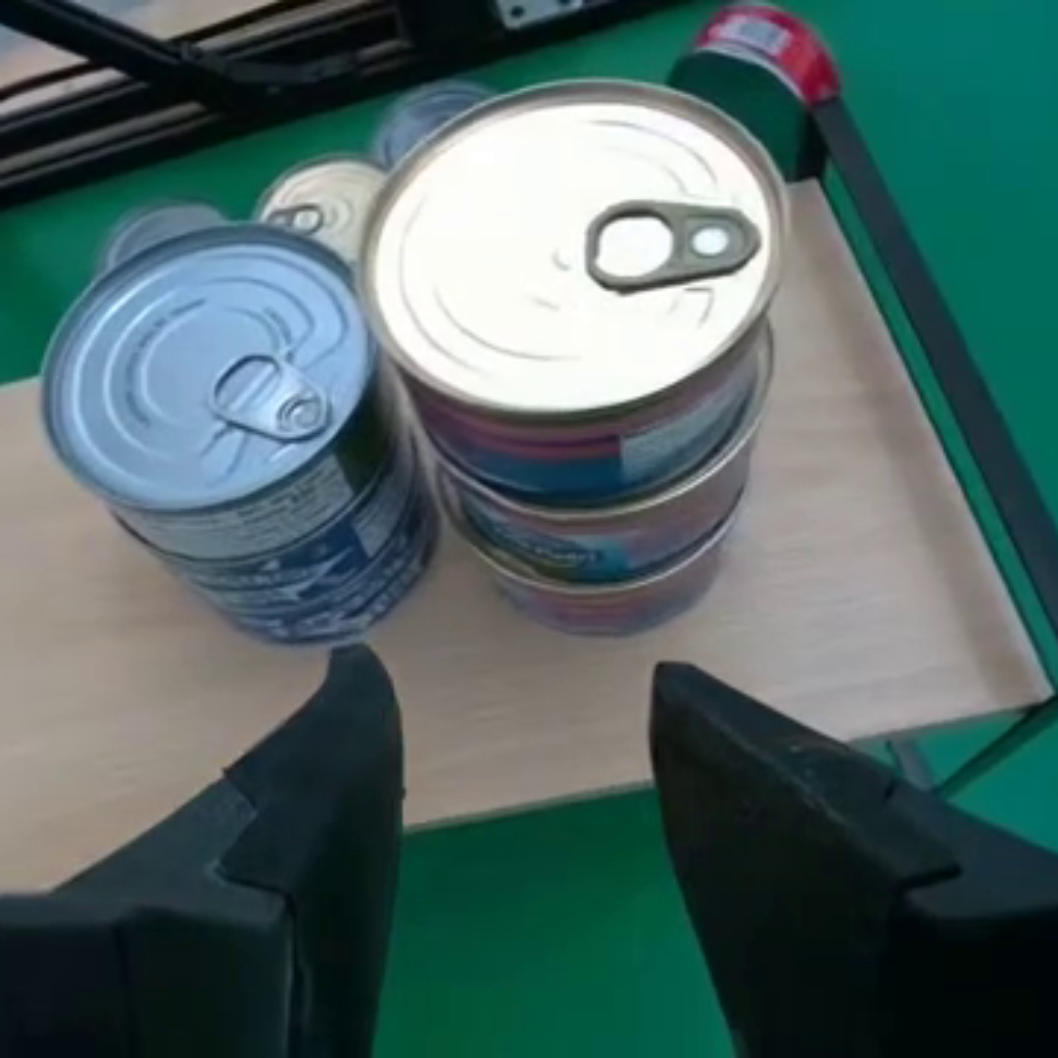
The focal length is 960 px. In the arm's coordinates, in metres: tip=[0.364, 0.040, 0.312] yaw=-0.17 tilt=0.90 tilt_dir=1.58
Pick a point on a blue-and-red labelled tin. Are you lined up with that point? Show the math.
Blue-and-red labelled tin: at (580, 545)
Going straight down, the gripper lands at: (637, 969)
Offset right in the image ≈ 0.002 m
Offset up in the image ≈ 0.072 m
Image right, in the arm's axes = (cos(yaw), sin(yaw)) = (cos(-0.17), sin(-0.17)) = (0.986, -0.169)
Image up, in the arm's axes = (-sin(yaw), cos(yaw)) = (0.169, 0.986)
Move = offset right * image right + offset up * image up = 0.002 * (0.986, -0.169) + 0.072 * (0.169, 0.986) = (0.014, 0.071) m
New position = tip + move = (0.364, 0.040) + (0.014, 0.071) = (0.378, 0.111) m
Length of the move = sqrt(0.014^2 + 0.071^2) = 0.072 m
Lined up (within 0.02 m)? 0.072 >= 0.02, so no
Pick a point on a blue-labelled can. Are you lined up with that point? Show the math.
Blue-labelled can: at (221, 421)
Going straight down, the gripper lands at: (637, 969)
Offset right in the image ≈ -0.079 m
Offset up in the image ≈ 0.098 m
Image right, in the arm's axes = (cos(yaw), sin(yaw)) = (cos(-0.17), sin(-0.17)) = (0.986, -0.169)
Image up, in the arm's axes = (-sin(yaw), cos(yaw)) = (0.169, 0.986)
Move = offset right * image right + offset up * image up = -0.079 * (0.986, -0.169) + 0.098 * (0.169, 0.986) = (-0.061, 0.110) m
New position = tip + move = (0.364, 0.040) + (-0.061, 0.110) = (0.303, 0.150) m
Length of the move = sqrt((-0.061)^2 + 0.110^2) = 0.126 m
Lined up (within 0.02 m)? 0.126 >= 0.02, so no
